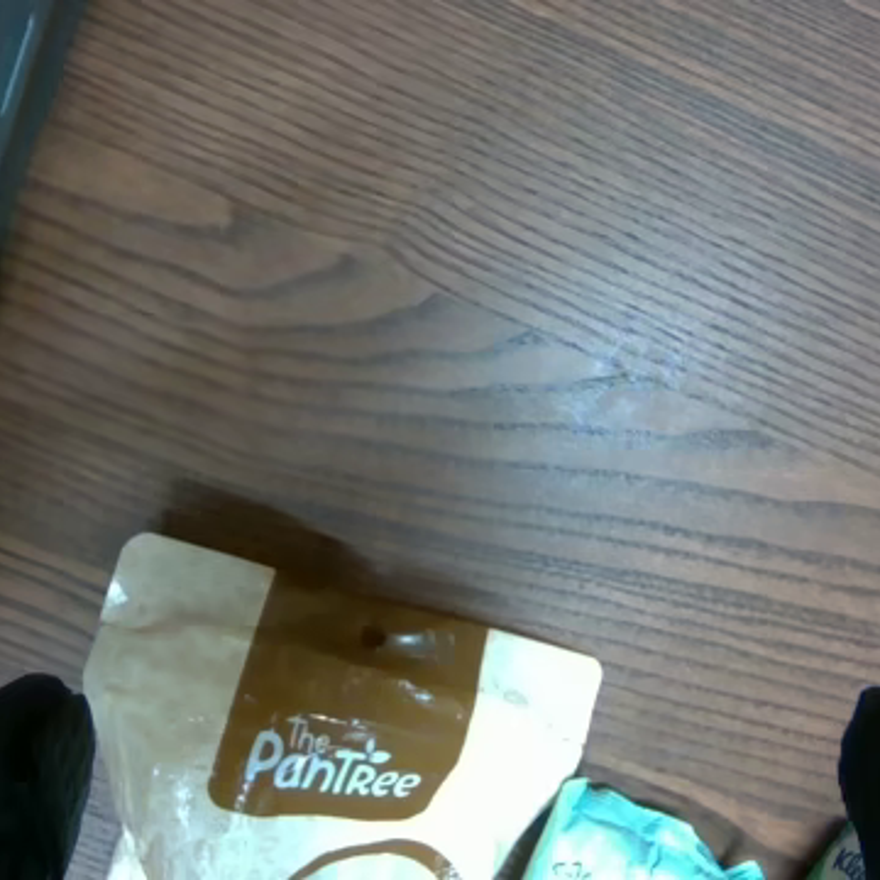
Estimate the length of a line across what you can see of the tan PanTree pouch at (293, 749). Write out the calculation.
Physical size ≈ 14.1 cm
Endpoints: (87, 692), (534, 817)
Size in pixels = √((534 - 87)² + (817 - 692)²) = 464 px
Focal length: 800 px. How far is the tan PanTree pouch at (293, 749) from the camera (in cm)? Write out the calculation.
Distance = focal length · physical size / size in pixels = 800 · 14.1 / 464 = 24.3 cm
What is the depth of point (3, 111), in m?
0.189
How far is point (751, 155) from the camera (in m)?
0.251
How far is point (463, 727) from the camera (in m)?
0.239
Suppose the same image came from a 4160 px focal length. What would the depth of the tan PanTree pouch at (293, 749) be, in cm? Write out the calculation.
Distance = focal length · physical size / size in pixels = 4160 · 14.1 / 464 = 126.4 cm
